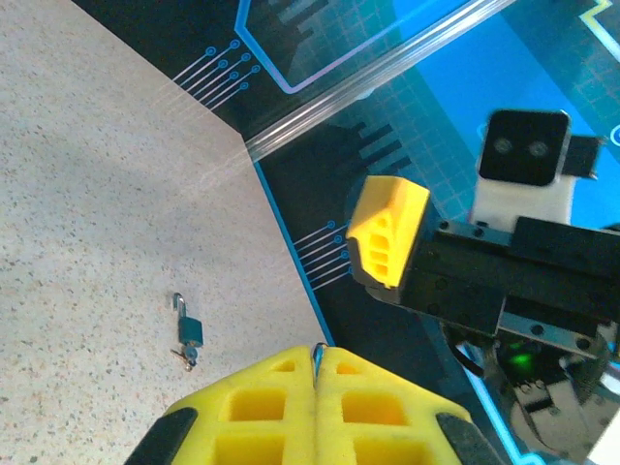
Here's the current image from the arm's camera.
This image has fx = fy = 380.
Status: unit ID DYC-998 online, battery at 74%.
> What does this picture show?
A wrist camera view shows yellow gripper fingers over a pale speckled surface with a small open padlock on it, next to a blue circuit-patterned backdrop and another robot arm with a yellow-tipped gripper.
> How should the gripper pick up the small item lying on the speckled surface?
Grip its body gently from both sides
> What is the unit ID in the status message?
DYC-998
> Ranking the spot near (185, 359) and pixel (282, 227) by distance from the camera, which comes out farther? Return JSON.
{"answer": "pixel (282, 227)"}
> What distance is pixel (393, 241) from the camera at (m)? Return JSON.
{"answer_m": 0.165}
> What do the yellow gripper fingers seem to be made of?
Molded yellow plastic or rubber
